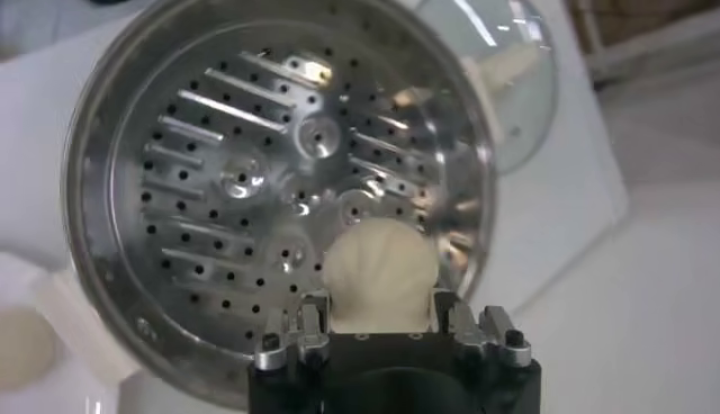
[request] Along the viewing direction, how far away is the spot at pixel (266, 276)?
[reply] From where the picture was taken, the spot at pixel (266, 276) is about 0.310 m away.
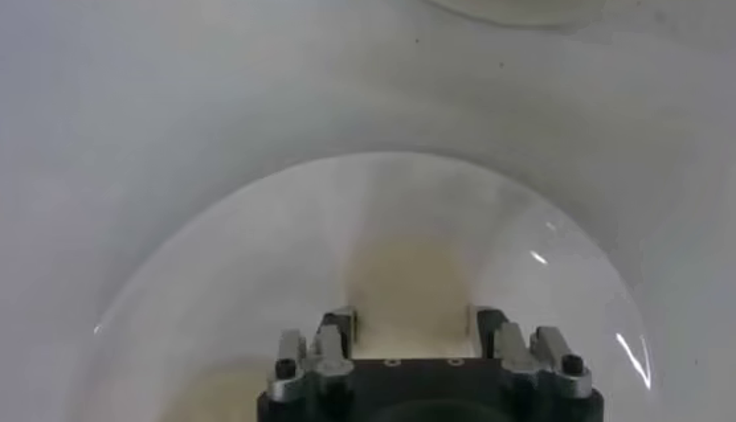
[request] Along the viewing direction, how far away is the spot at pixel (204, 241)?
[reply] From where the picture was taken, the spot at pixel (204, 241) is about 0.215 m away.
